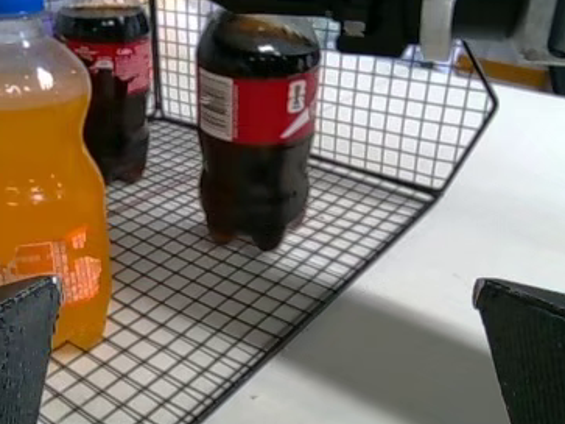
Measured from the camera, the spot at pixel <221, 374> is 266mm away.
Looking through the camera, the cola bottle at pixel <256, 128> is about 294mm away.
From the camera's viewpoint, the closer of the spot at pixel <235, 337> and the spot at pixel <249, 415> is the spot at pixel <249, 415>.
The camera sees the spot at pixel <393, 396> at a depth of 263mm.
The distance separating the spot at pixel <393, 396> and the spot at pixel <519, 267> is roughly 137mm.
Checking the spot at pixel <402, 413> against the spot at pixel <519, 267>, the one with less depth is the spot at pixel <402, 413>.
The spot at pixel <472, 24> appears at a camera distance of 232mm.
